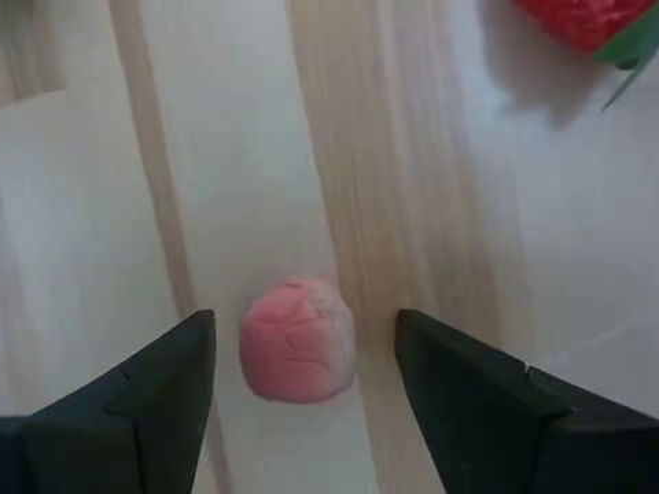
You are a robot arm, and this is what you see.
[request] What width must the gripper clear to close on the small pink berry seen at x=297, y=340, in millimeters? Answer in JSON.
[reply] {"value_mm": 26}
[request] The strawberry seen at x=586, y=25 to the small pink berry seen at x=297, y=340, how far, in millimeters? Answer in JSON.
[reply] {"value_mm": 82}
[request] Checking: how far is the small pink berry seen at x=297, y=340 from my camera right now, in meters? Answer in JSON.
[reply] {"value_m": 0.097}
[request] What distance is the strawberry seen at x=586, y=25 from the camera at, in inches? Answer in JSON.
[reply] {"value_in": 3.2}
